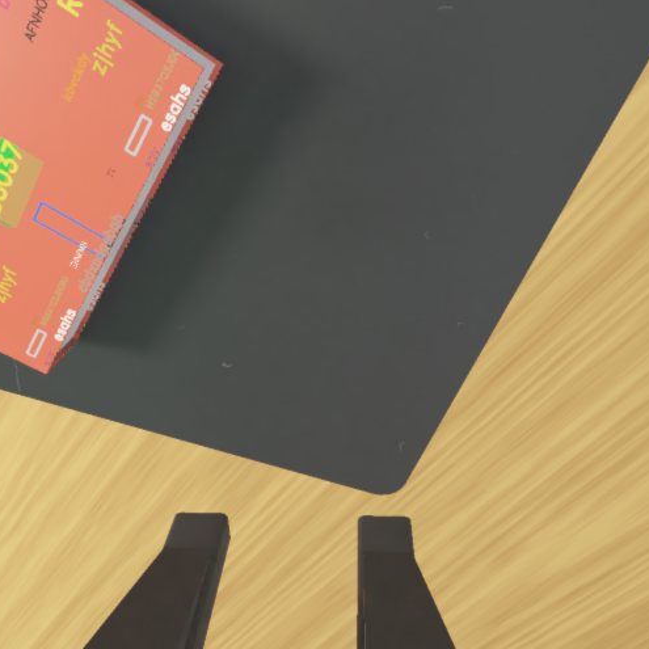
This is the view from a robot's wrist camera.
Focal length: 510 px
Input: In gripper-forward terms, how far away is the spot at [491, 97] from the tips? No need to be exact.
Output: Around 5 inches.
Input: If the hand keeps moving straight where it points, how far until the fingertips are level with the spot at [582, 475]? No need to be exact.
Output: Around 5 inches.
Input: Forward gap along the gripper's axis between gripper tips and the spot at [615, 289]? No need to be exact.
Output: Around 5 inches.
Input: Give me the in-plane correction for aiming the gripper at the spot at [491, 97]. No need to be exact.
Output: 2 inches right / 2 inches up.
Input: Before grasping the spot at [615, 289], does the gripper need to go left? Reply YES or NO.
Output: NO.
